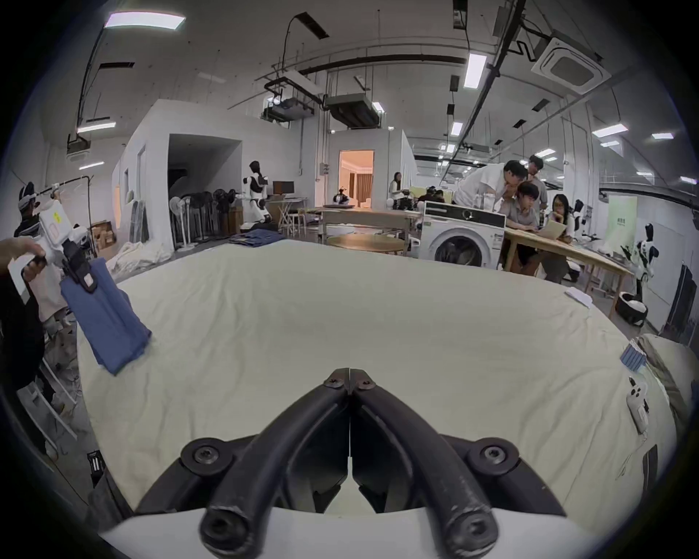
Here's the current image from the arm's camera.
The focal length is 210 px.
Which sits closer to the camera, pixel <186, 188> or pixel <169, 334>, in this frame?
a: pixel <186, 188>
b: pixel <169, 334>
b
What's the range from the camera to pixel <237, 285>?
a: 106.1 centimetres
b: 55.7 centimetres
b
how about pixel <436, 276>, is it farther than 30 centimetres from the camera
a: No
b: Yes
b
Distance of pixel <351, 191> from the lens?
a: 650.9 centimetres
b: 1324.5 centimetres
a
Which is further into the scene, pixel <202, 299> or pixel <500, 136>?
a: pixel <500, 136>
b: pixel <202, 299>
a
